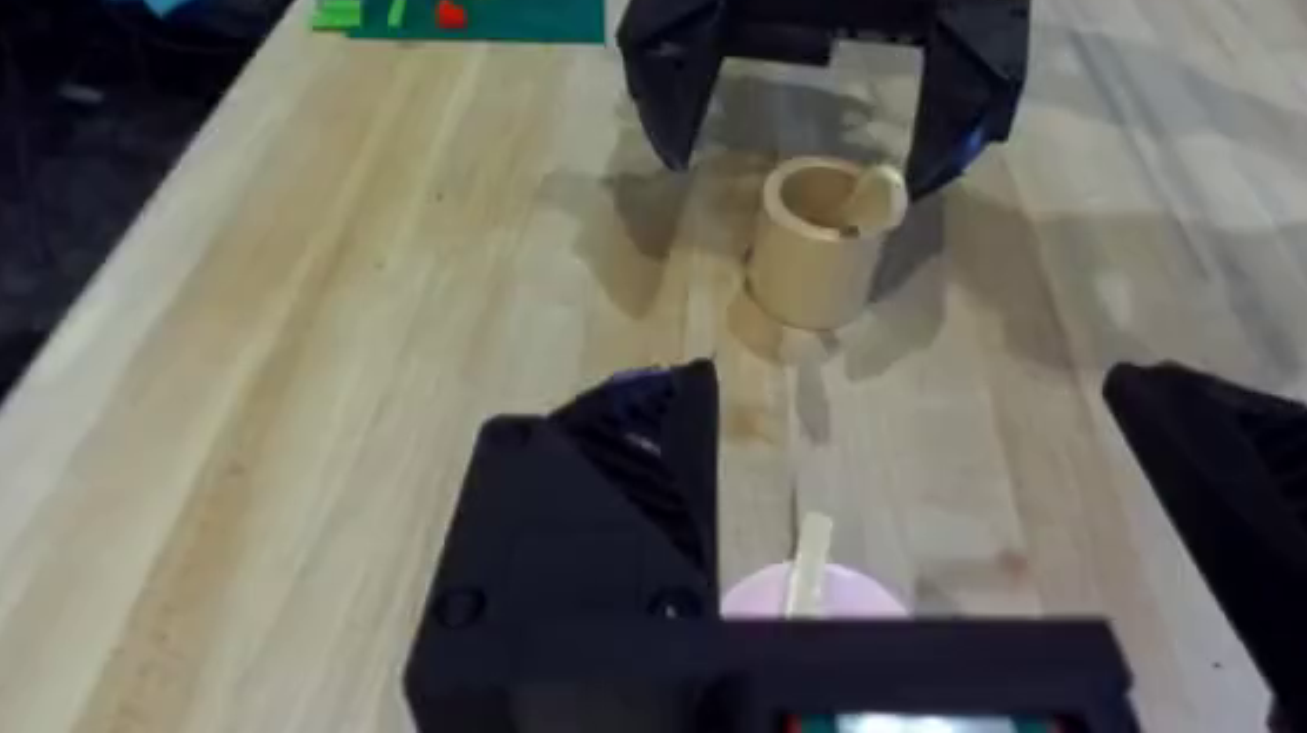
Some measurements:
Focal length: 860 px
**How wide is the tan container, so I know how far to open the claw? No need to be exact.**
0.06 m

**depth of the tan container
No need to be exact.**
0.37 m

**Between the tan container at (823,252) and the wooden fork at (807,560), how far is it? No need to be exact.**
0.13 m

